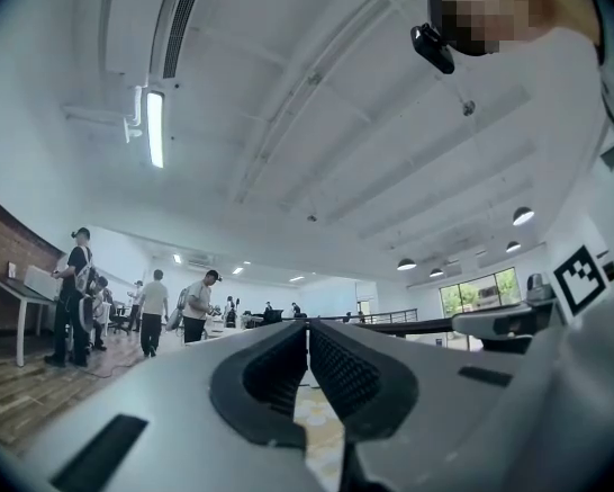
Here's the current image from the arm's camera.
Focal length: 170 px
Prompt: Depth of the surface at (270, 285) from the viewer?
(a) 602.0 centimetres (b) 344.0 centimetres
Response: a

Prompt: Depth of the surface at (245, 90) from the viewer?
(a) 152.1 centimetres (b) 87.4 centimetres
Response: a

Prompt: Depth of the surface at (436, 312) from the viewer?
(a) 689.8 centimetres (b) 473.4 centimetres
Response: b

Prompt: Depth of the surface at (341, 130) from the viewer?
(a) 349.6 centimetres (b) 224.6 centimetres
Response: b

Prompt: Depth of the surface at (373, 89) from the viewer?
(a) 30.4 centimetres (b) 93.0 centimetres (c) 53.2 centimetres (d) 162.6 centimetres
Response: d

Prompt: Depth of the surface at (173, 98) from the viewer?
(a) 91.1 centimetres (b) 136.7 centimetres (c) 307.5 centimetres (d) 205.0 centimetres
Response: b

